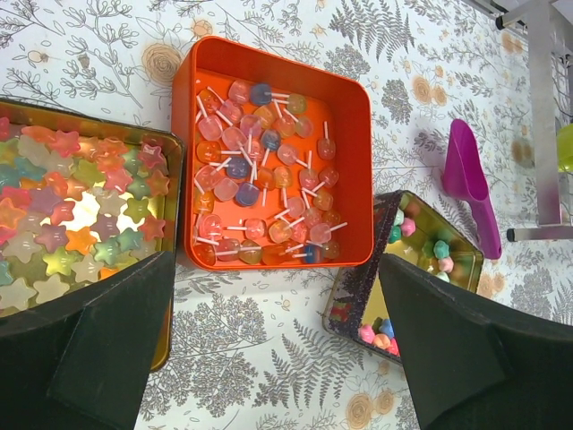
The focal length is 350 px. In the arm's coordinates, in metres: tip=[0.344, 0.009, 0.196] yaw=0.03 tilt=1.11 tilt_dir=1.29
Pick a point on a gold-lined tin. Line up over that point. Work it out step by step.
Gold-lined tin: pixel (22, 114)
Where the gripper would land: (188, 263)
Error right in the image ≈ -0.110 m
Error up in the image ≈ 0.096 m
Image right, in the arm's axes = (cos(yaw), sin(yaw)) = (cos(0.03), sin(0.03)) = (1.000, 0.030)
Image up, in the arm's axes = (-sin(yaw), cos(yaw)) = (-0.030, 1.000)
Move = error right · image right + error up · image up = -0.110 · (1.000, 0.030) + 0.096 · (-0.030, 1.000) = (-0.113, 0.093) m
New position = tip + move = (0.344, 0.009) + (-0.113, 0.093) = (0.231, 0.102) m
Distance to move = √((-0.113)² + 0.093²) = 0.146 m
Lined up before the move (within 0.02 m)? 0.146 ≥ 0.02, so no
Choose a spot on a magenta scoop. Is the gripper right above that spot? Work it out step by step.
Magenta scoop: pixel (464, 183)
Where the gripper would land: (188, 263)
Error right in the image ≈ 0.360 m
Error up in the image ≈ 0.109 m
Image right, in the arm's axes = (cos(yaw), sin(yaw)) = (cos(0.03), sin(0.03)) = (1.000, 0.030)
Image up, in the arm's axes = (-sin(yaw), cos(yaw)) = (-0.030, 1.000)
Move = error right · image right + error up · image up = 0.360 · (1.000, 0.030) + 0.109 · (-0.030, 1.000) = (0.357, 0.120) m
New position = tip + move = (0.344, 0.009) + (0.357, 0.120) = (0.701, 0.129) m
Distance to move = √(0.357² + 0.120²) = 0.377 m
Lined up (within 0.02 m)? 0.377 ≥ 0.02, so no
